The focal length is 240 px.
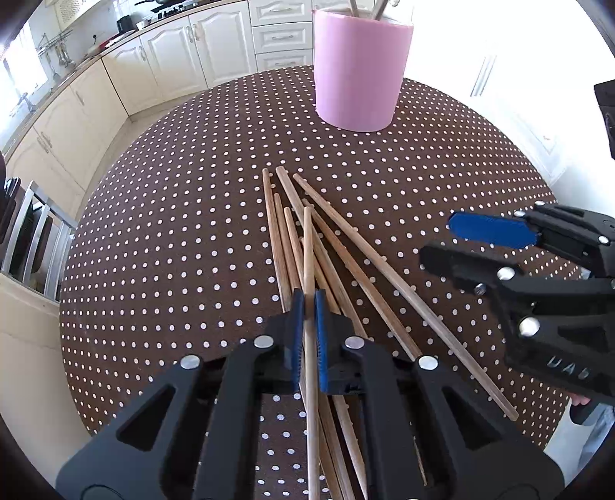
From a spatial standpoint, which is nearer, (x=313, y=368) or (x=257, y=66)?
(x=313, y=368)

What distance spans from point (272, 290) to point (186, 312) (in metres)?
0.059

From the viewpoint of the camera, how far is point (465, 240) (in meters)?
0.149

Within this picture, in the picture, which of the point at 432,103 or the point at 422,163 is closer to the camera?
the point at 422,163

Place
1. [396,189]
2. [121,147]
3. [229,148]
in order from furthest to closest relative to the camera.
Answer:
[121,147], [229,148], [396,189]

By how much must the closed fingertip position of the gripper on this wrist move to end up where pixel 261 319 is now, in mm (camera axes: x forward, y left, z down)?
(1, 28, 13)

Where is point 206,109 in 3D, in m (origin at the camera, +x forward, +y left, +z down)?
(0.233, 0.121, -0.151)

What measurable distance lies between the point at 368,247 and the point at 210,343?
0.111 m

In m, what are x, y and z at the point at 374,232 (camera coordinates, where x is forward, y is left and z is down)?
(0.156, -0.044, -0.004)

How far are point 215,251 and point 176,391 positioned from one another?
0.109 m

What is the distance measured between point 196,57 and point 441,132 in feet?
5.654

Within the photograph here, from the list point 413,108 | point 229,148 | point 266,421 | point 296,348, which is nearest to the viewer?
point 296,348

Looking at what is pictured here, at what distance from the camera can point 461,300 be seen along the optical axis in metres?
0.131

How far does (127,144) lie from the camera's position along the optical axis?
4.085ft

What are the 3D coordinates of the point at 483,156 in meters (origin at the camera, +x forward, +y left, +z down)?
(0.197, -0.189, -0.088)

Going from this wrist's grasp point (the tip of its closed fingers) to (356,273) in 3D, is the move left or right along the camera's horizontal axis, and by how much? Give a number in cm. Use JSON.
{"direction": "right", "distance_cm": 2.7}

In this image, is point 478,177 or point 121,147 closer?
point 478,177

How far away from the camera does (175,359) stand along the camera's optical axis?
117mm

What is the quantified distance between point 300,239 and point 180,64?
1819mm

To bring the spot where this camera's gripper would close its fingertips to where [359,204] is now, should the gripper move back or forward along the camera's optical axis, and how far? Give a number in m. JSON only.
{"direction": "forward", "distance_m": 0.036}

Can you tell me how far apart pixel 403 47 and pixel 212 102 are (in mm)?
219

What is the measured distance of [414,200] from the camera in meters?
0.169

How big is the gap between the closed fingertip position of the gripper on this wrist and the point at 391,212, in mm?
86

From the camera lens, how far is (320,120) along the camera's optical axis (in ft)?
0.689

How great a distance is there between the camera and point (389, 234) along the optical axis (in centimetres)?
15.5

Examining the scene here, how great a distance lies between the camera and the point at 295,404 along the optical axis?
10.8 centimetres

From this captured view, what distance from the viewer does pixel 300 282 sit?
131mm
